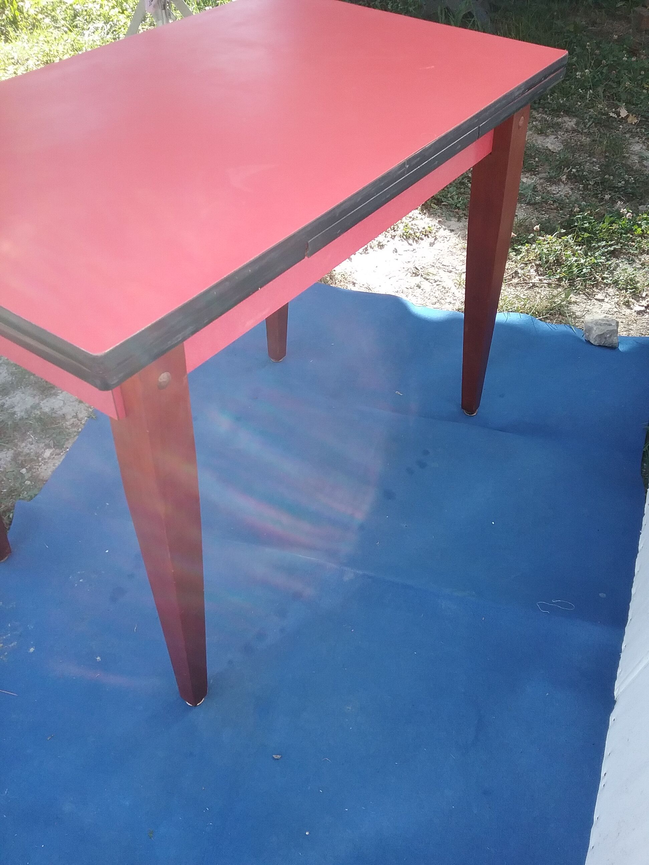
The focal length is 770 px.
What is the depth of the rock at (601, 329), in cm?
195.2
